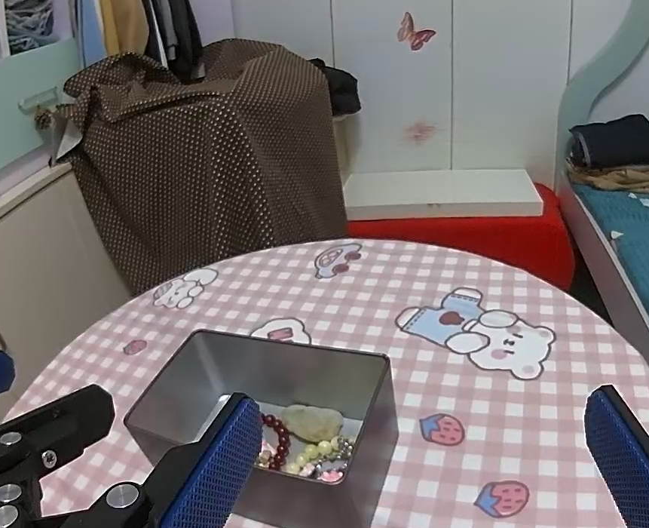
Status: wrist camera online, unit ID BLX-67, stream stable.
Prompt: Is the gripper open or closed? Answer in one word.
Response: Open

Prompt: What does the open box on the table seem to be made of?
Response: Grey metal

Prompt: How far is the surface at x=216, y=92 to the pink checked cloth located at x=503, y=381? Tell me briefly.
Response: Close to 794 millimetres.

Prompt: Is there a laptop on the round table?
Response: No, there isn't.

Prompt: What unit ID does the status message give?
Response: The unit ID is BLX-67.

